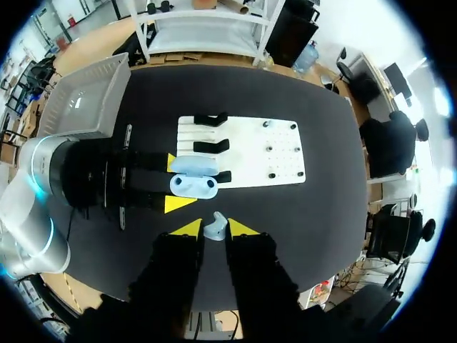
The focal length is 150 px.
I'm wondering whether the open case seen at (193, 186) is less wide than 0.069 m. yes
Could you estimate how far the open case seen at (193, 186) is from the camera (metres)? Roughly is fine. about 0.15 m
